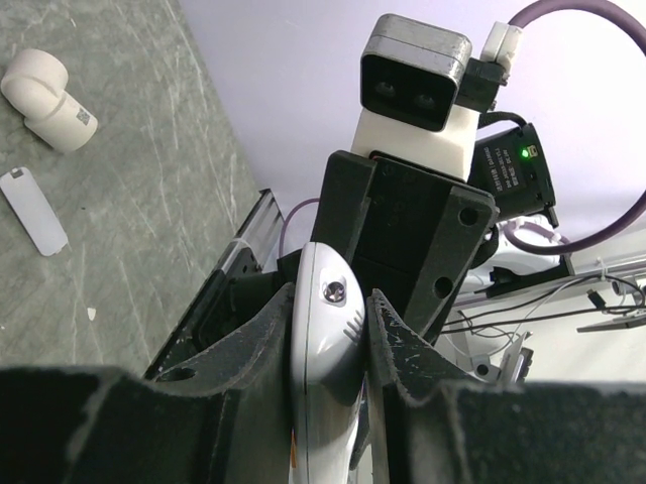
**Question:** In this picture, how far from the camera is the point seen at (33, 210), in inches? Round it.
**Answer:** Roughly 12 in

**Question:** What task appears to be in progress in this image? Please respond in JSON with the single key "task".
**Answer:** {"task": "A robotic gripper appears to be grasping or handling an object."}

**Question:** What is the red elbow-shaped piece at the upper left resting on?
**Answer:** The elbow-shaped piece is off-white rather than red, and it rests on a grey, marble-patterned surface.

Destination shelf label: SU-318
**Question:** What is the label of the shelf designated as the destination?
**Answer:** The destination shelf is labelled SU-318.

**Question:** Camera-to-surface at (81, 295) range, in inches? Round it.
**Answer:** Roughly 13 in

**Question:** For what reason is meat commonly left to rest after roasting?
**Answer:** Meat is commonly rested after roasting so that it retains more of its juices when it is carved.

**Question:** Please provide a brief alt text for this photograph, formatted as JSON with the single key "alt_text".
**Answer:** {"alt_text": "Wrist-camera view of robotic equipment with dark gripper fingers around a glossy white object, beside a grey surface with other items on it."}

